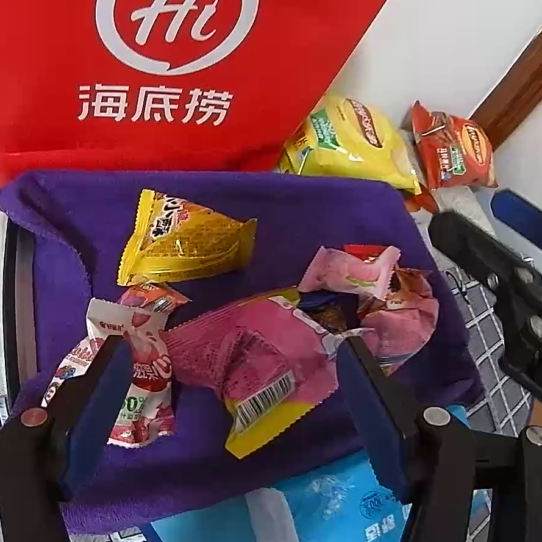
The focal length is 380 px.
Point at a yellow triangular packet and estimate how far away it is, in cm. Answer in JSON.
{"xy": [186, 240], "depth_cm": 22.2}
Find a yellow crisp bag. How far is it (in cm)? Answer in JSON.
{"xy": [351, 145], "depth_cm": 34.2}
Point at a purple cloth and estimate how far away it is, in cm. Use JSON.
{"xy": [302, 211], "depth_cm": 31.7}
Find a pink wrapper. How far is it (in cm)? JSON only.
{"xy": [260, 359], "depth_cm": 17.8}
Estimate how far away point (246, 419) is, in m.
0.166
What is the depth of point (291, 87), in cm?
22.7
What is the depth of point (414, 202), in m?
0.411
